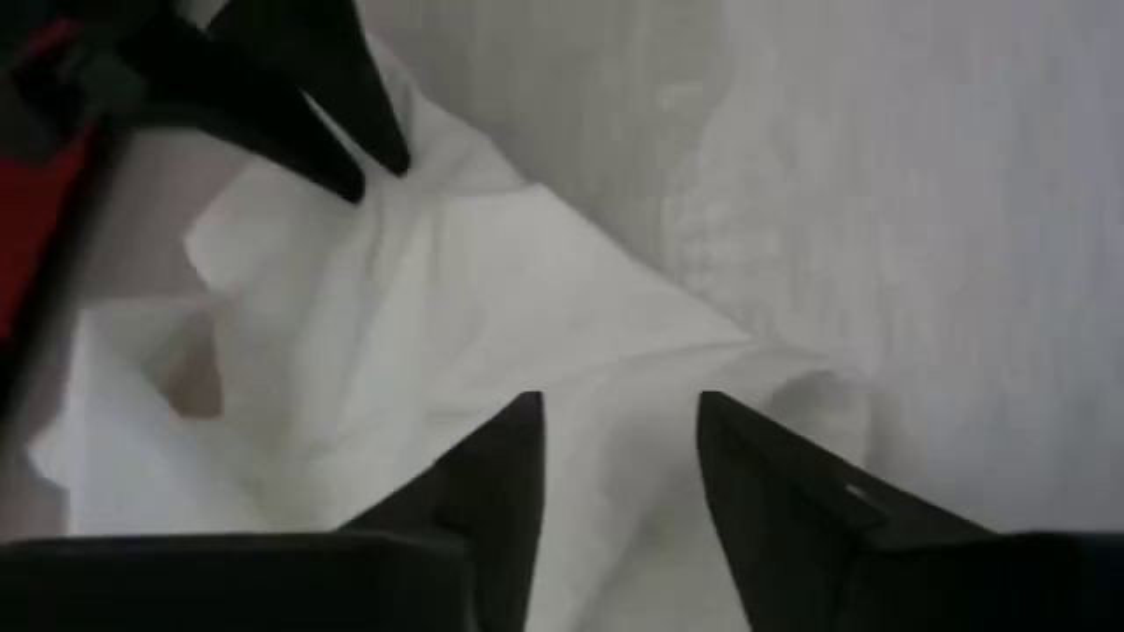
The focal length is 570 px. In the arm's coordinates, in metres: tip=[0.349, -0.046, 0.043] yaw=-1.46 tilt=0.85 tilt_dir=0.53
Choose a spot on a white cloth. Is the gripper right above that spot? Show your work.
White cloth: at (396, 309)
Going straight down, the gripper lands at: (696, 466)
Offset right in the image: about -0.110 m
Offset up in the image: about 0.068 m
Image right, in the arm's axes = (cos(yaw), sin(yaw)) = (cos(-1.46), sin(-1.46)) = (0.111, -0.994)
Image up, in the arm's axes = (-sin(yaw), cos(yaw)) = (0.994, 0.111)
Move = offset right * image right + offset up * image up = -0.110 * (0.111, -0.994) + 0.068 * (0.994, 0.111) = (0.055, 0.117) m
Goal = tip + move = (0.349, -0.046) + (0.055, 0.117) = (0.404, 0.071) m
Length of the move = sqrt(0.055^2 + 0.117^2) = 0.129 m
Lined up (within 0.02 m)? 0.129 >= 0.02, so no
